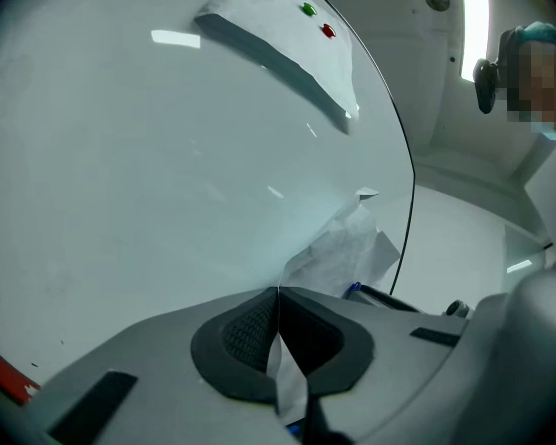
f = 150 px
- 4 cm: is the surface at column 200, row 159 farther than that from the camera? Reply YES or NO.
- YES
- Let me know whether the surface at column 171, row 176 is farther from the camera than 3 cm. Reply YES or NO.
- YES
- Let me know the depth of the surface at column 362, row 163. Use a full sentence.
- Measured from the camera, the surface at column 362, row 163 is 18.5 cm away.
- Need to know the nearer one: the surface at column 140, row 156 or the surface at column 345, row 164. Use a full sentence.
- Weighing the surface at column 140, row 156 against the surface at column 345, row 164 for camera distance, the nearer is the surface at column 140, row 156.
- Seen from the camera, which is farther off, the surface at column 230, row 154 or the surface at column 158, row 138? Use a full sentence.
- Comparing the surface at column 230, row 154 with the surface at column 158, row 138, the object at greater depth is the surface at column 230, row 154.
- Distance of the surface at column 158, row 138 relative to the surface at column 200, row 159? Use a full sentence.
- Going straight from the surface at column 200, row 159 to the surface at column 158, row 138 covers 2.7 cm.
